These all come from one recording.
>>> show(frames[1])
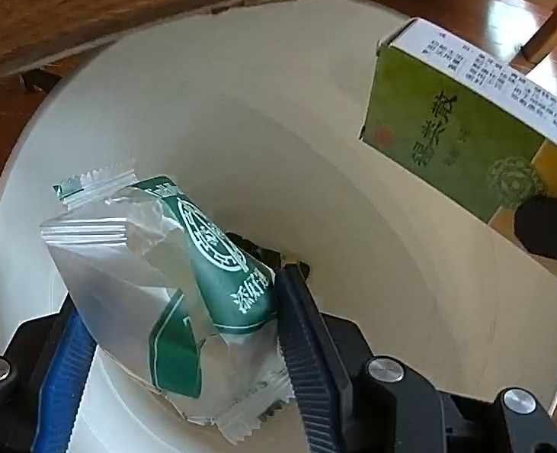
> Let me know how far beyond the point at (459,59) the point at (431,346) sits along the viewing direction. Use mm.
179 mm
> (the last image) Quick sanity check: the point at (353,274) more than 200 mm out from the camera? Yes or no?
Yes
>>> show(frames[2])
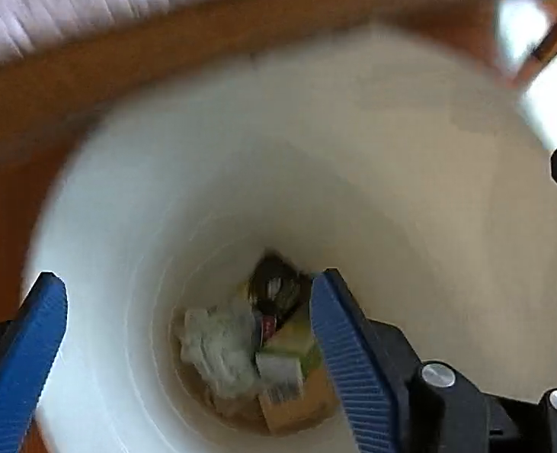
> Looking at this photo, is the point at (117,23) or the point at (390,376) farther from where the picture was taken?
The point at (117,23)
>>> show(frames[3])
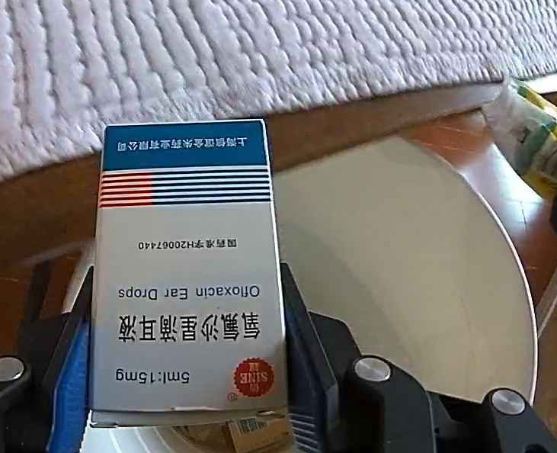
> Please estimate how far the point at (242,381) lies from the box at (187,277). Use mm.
25 mm
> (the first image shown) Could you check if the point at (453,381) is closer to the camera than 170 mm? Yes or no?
No
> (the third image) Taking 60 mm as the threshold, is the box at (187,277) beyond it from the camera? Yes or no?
Yes
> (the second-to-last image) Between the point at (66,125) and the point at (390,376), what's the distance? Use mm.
87 mm
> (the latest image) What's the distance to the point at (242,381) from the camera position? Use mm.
92 mm
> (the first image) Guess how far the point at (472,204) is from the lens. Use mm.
138 mm
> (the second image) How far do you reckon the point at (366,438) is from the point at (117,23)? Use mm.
108 mm
